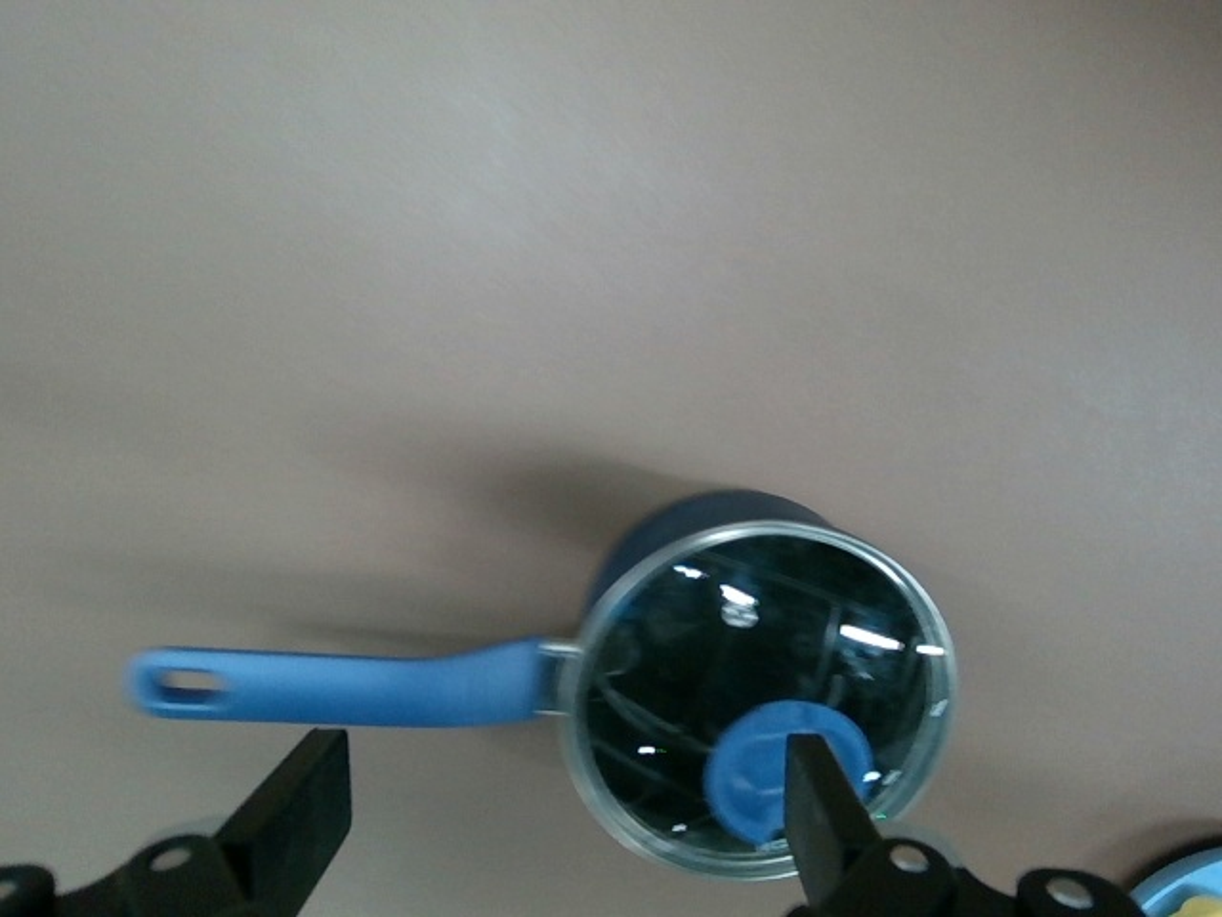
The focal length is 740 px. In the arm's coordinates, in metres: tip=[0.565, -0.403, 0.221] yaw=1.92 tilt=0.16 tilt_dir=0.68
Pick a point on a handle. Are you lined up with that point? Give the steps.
Handle: pixel (342, 682)
Going straight down, the gripper lands at: (573, 488)
Error right in the picture ≈ -0.091 m
Error up in the picture ≈ -0.048 m
Picture right, in the arm's axes = (cos(yaw), sin(yaw)) = (cos(1.92), sin(1.92)) = (-0.342, 0.940)
Picture up, in the arm's axes = (-sin(yaw), cos(yaw)) = (-0.940, -0.342)
Move = error right * picture right + error up * picture up = -0.091 * (-0.342, 0.940) + (-0.048) * (-0.940, -0.342) = (0.076, -0.069) m
Target = tip + move = (0.565, -0.403) + (0.076, -0.069) = (0.641, -0.472) m
Distance to move = sqrt(0.076^2 + (-0.069)^2) = 0.103 m
Lined up (within 0.02 m)? 0.103 >= 0.02, so no
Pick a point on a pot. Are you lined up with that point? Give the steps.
Pot: pixel (766, 574)
Going straight down, the gripper lands at: (573, 488)
Error right in the picture ≈ 0.076 m
Error up in the picture ≈ -0.014 m
Picture right, in the arm's axes = (cos(yaw), sin(yaw)) = (cos(1.92), sin(1.92)) = (-0.342, 0.940)
Picture up, in the arm's axes = (-sin(yaw), cos(yaw)) = (-0.940, -0.342)
Move = error right * picture right + error up * picture up = 0.076 * (-0.342, 0.940) + (-0.014) * (-0.940, -0.342) = (-0.013, 0.076) m
Target = tip + move = (0.565, -0.403) + (-0.013, 0.076) = (0.552, -0.327) m
Distance to move = sqrt((-0.013)^2 + 0.076^2) = 0.077 m
Lined up (within 0.02 m)? 0.077 >= 0.02, so no
